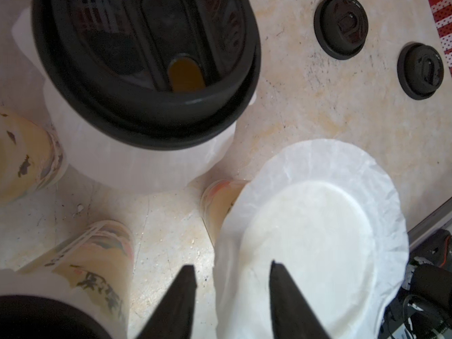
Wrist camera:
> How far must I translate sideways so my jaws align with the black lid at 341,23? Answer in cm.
right: 15.8 cm
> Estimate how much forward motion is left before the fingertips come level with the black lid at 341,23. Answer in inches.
12.0 in
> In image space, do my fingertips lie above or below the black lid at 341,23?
below
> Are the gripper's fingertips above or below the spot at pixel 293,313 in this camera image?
above
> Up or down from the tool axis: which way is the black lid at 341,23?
up
